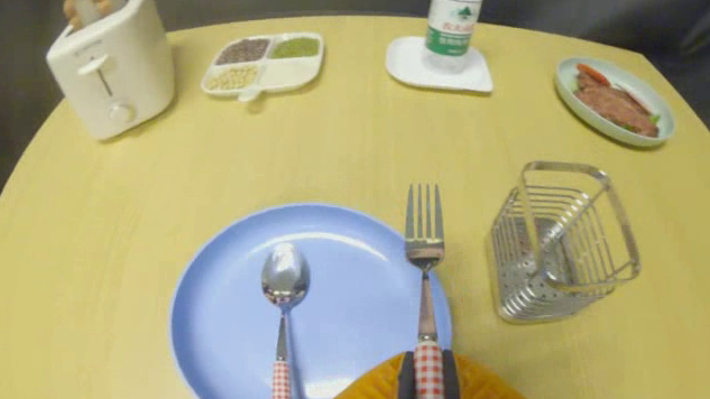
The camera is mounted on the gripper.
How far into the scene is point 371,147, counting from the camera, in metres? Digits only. 0.38
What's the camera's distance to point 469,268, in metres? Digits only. 0.30
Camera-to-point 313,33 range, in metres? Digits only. 0.51
